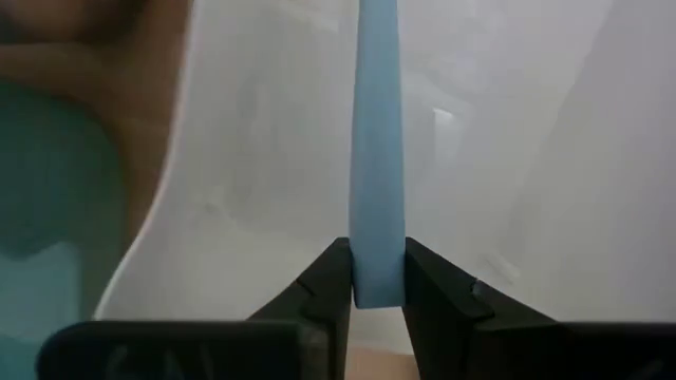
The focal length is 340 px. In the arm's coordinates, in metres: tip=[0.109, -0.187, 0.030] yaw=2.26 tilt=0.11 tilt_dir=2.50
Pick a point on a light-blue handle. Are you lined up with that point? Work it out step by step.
Light-blue handle: at (377, 148)
Where the gripper would land: (372, 250)
Error right in the picture ~ 0.000 m
Error up in the picture ~ 0.033 m
Picture right, in the arm's axes = (cos(yaw), sin(yaw)) = (cos(2.26), sin(2.26)) = (-0.636, 0.772)
Picture up, in the arm's axes = (-sin(yaw), cos(yaw)) = (-0.772, -0.636)
Move = error right * picture right + error up * picture up = 0.000 * (-0.636, 0.772) + 0.033 * (-0.772, -0.636) = (-0.025, -0.021) m
Goal = tip + move = (0.109, -0.187) + (-0.025, -0.021) = (0.084, -0.208) m
Distance to move = sqrt((-0.025)**2 + (-0.021)**2) = 0.033 m
Lined up (within 0.02 m)? 0.033 >= 0.02, so no
